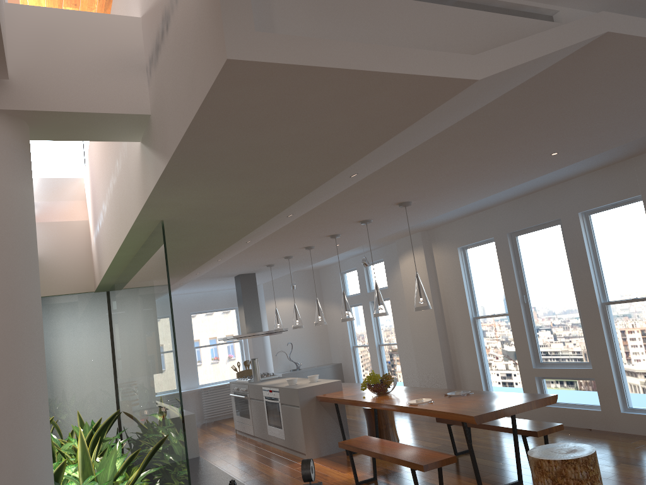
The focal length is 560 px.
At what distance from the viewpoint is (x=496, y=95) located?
8.81 ft

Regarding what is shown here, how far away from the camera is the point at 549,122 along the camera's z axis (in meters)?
3.35

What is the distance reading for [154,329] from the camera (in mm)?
3703

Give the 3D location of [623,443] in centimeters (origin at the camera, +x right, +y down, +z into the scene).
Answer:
(290, 194, 540)

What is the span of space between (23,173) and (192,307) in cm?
912

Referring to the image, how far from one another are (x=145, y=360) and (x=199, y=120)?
2.78m

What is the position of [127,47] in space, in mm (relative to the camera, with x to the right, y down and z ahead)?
(-890, -887, 2542)

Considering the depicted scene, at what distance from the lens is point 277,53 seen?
1566 mm

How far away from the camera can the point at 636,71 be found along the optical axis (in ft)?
8.96

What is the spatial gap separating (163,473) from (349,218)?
9.28ft

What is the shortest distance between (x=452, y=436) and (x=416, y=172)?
3.17 meters

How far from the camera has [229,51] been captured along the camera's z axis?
59.2 inches

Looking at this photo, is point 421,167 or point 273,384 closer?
point 421,167

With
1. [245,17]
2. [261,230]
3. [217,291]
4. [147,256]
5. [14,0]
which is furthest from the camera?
[217,291]

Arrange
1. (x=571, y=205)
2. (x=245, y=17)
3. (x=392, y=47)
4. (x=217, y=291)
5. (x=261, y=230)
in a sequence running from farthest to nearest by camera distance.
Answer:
(x=217, y=291) → (x=571, y=205) → (x=261, y=230) → (x=392, y=47) → (x=245, y=17)

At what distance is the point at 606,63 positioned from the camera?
2.58m

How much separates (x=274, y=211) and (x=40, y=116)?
1447mm

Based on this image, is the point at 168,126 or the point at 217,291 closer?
the point at 168,126

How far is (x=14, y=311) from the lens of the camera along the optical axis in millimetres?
2178

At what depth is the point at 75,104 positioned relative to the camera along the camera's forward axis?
7.86ft

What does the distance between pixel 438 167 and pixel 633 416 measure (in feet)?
12.0

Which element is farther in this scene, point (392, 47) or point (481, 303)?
point (481, 303)

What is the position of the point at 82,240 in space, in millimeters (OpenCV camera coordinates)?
(-2716, -18, 6329)
